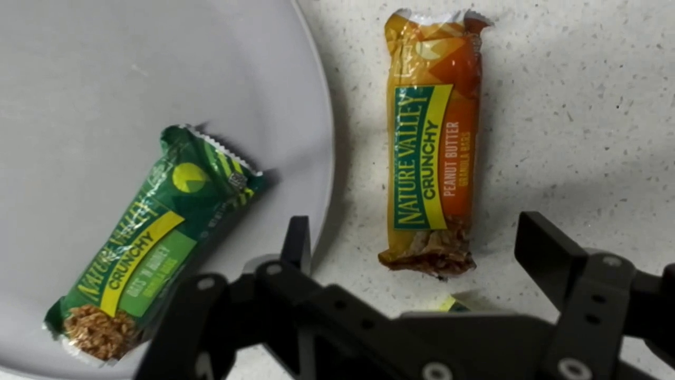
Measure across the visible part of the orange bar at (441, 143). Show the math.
Physical size ≈ 3.9 cm
Edges: (388, 140), (476, 146)
Apparent size = √((476 − 388)² + (146 − 140)²) = 88 px
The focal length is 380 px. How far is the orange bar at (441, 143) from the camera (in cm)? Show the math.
Distance = focal length × physical size / apparent size = 380 × 3.9 / 88 = 16.8 cm
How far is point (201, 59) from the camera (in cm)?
18.4
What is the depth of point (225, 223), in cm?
20.6
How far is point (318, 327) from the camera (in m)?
0.089
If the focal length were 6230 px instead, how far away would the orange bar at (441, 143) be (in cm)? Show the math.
Distance = focal length × physical size / apparent size = 6230 × 3.9 / 88 = 276.1 cm
